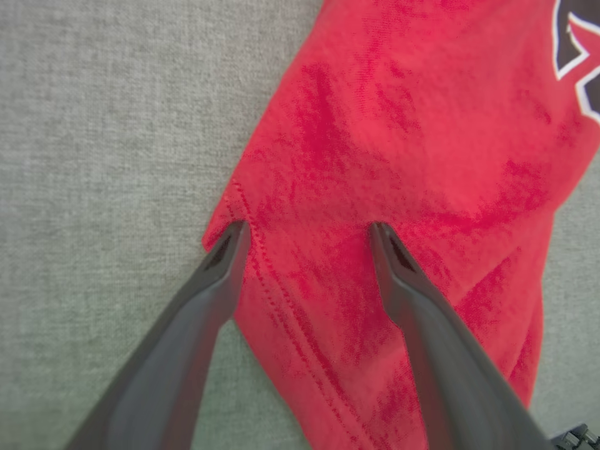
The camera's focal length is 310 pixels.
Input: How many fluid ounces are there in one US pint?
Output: There are 16 US fluid ounces in one US pint.
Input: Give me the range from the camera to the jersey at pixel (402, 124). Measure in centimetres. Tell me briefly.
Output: The jersey at pixel (402, 124) sits about 11.1 cm away.
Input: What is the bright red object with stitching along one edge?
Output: It is a piece of red cloth, possibly a garment.
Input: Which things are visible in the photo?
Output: Red cloth, grey surface, gripper fingers
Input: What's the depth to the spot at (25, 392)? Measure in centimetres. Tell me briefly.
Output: The depth is 8.0 cm.
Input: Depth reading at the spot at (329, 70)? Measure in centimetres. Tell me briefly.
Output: Its depth is about 10.4 cm.
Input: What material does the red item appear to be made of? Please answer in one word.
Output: Fabric
